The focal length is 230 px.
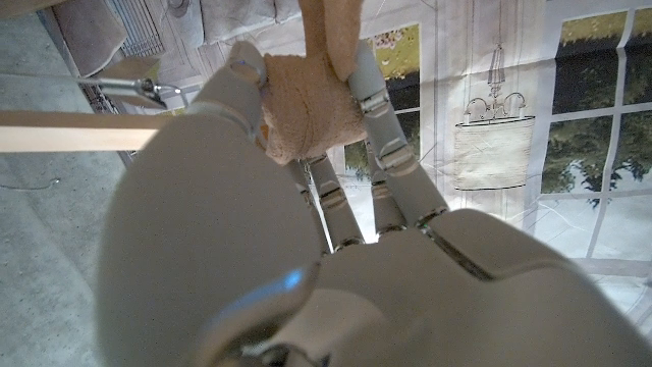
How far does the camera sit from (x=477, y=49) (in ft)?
1.171

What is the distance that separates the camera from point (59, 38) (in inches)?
22.83

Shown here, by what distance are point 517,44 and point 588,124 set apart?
16.2 centimetres

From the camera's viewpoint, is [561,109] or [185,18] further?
[185,18]

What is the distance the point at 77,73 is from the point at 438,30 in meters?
0.887

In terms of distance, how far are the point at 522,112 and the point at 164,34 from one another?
0.748 meters

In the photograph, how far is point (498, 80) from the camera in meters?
0.360

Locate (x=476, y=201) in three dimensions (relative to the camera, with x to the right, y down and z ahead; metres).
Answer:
(0.287, 0.020, 0.419)

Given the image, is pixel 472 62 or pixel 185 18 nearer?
pixel 472 62

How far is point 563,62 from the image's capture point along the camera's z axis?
340mm

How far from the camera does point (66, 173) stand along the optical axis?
683mm

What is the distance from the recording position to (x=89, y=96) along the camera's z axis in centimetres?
64.0

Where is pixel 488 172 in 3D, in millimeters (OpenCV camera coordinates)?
(297, -27, 402)

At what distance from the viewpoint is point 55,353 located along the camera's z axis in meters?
0.660

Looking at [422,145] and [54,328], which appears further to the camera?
[54,328]

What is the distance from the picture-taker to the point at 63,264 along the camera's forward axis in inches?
26.65

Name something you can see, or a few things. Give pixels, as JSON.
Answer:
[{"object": "tan arm wrap", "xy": [310, 97]}]

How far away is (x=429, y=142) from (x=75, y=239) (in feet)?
3.361
